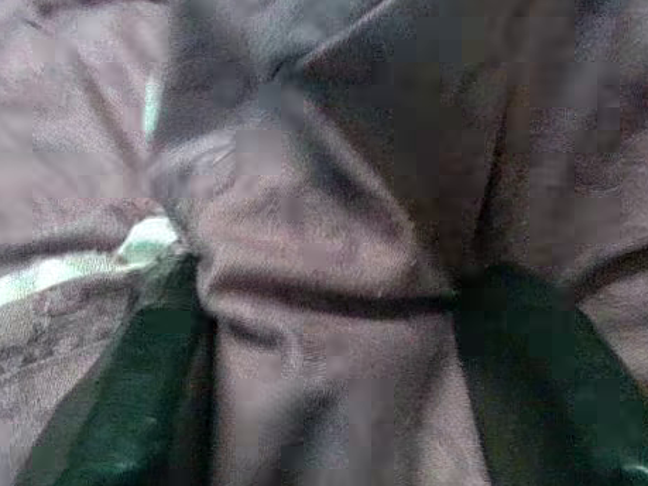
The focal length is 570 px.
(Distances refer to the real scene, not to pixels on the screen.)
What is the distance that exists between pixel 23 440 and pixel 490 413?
2.67 inches

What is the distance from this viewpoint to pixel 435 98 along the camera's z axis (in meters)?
0.077

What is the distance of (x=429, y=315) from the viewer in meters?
0.089

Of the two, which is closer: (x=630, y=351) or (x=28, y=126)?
(x=630, y=351)

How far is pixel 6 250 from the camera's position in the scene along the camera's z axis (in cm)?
10.9

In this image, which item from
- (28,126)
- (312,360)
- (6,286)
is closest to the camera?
(312,360)

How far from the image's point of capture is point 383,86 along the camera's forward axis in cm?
7.4

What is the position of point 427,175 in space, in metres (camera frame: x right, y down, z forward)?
(0.015, -0.009, 0.083)

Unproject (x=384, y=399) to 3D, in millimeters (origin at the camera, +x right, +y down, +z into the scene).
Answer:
(8, 22, 81)

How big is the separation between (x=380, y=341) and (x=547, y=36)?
48 millimetres

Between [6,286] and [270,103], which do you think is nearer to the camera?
[270,103]

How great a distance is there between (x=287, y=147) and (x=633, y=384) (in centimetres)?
5.1

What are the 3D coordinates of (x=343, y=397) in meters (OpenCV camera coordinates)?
(0.003, 0.021, 0.077)

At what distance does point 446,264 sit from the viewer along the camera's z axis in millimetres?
90

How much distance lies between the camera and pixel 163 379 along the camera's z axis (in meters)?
0.066

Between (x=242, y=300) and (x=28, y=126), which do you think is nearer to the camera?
(x=242, y=300)

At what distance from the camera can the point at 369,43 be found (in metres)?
0.070

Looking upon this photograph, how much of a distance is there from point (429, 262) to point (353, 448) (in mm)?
29

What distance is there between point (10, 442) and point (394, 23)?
78 mm

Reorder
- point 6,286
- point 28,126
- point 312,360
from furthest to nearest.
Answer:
point 28,126, point 6,286, point 312,360

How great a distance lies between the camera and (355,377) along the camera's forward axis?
79 millimetres

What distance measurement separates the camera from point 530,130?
0.285ft

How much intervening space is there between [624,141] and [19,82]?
5.72 inches
